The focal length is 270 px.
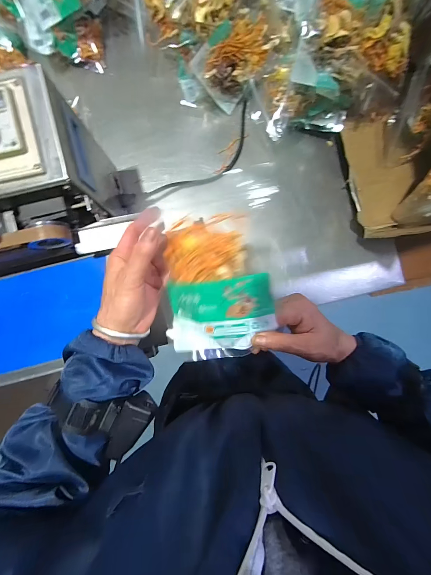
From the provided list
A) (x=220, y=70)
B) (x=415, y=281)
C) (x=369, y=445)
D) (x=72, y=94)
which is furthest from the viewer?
(x=415, y=281)

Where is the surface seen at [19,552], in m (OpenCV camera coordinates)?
(-0.140, 0.189, 0.193)

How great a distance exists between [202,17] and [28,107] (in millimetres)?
354

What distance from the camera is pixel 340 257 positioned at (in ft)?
1.867

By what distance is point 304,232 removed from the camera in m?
0.567

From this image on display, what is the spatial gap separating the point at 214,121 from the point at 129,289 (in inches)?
18.35

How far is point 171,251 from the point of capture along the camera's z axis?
28.7 centimetres

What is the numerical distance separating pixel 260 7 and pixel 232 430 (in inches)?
28.52

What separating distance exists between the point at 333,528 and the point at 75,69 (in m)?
0.790

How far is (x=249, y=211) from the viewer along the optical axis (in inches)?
21.64

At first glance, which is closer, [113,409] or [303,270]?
[113,409]

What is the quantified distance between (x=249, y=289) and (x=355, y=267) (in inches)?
15.84

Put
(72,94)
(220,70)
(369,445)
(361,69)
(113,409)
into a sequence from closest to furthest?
(369,445) < (113,409) < (361,69) < (220,70) < (72,94)

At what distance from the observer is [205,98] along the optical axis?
1.840 ft

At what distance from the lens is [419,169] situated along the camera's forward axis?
1.684ft

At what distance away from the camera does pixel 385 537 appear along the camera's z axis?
0.152 m

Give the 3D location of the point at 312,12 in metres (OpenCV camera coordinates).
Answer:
(0.142, -0.403, 0.397)

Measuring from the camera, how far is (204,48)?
464 mm

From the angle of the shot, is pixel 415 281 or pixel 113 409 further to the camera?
pixel 415 281

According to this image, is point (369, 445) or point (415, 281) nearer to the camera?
point (369, 445)

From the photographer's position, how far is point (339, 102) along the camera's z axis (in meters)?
0.502

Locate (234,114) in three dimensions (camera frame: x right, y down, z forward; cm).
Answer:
(3.8, -35.6, 55.9)

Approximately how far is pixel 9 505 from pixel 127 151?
1.875 feet
